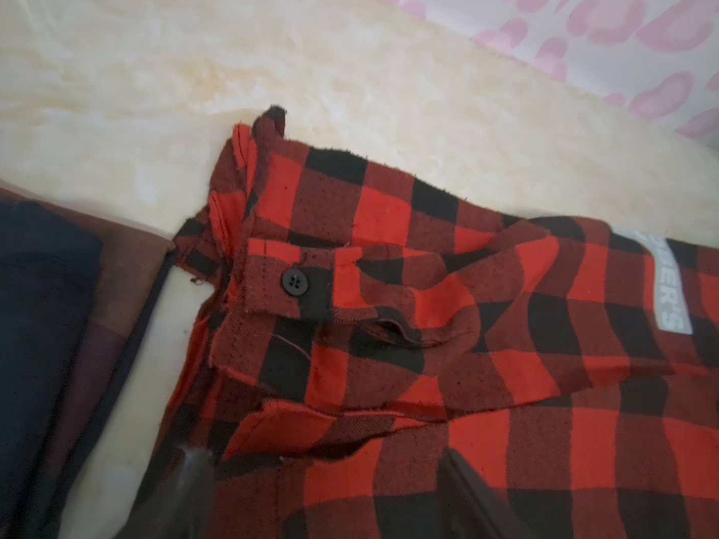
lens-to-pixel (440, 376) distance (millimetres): 196
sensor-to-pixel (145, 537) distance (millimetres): 59
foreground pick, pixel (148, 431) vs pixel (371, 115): pixel (148, 431)
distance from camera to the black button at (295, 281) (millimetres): 151
